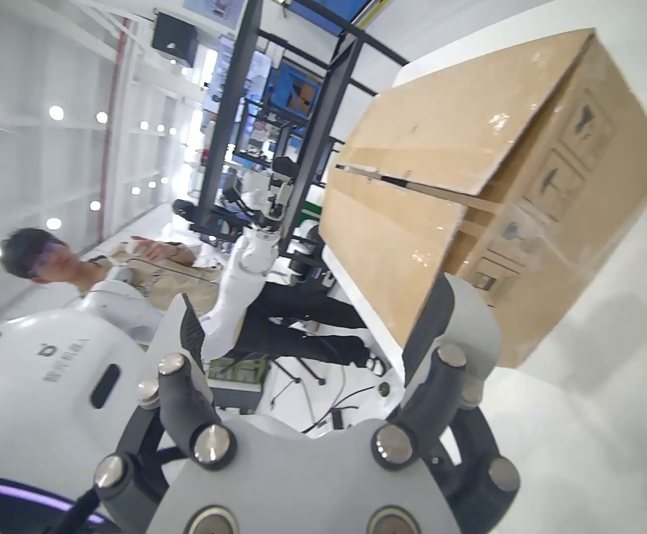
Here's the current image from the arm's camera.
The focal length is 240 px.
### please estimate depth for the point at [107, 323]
35.3 centimetres or so.

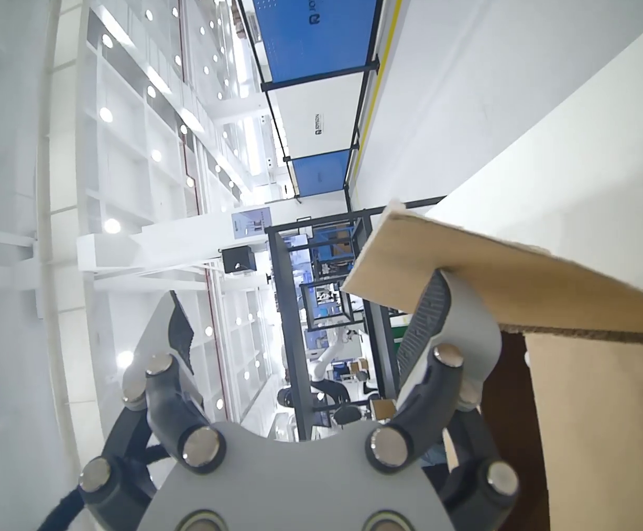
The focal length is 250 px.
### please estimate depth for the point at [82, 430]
259.6 centimetres or so.

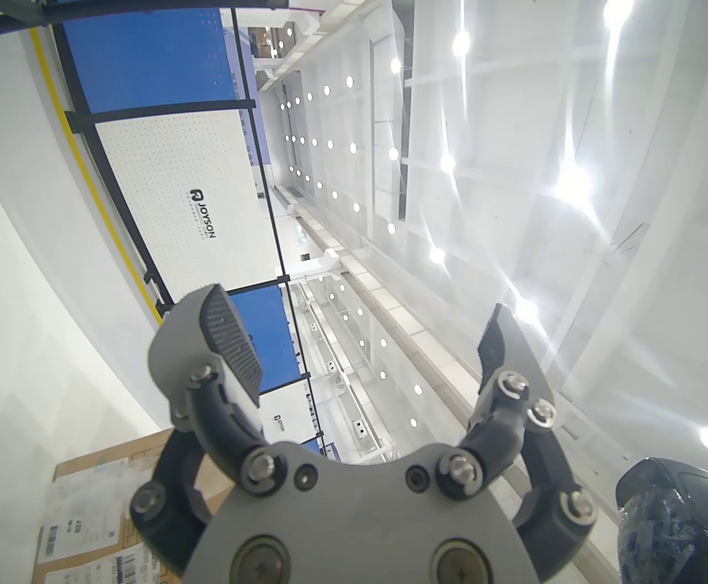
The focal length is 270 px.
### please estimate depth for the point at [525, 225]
393.3 centimetres or so.

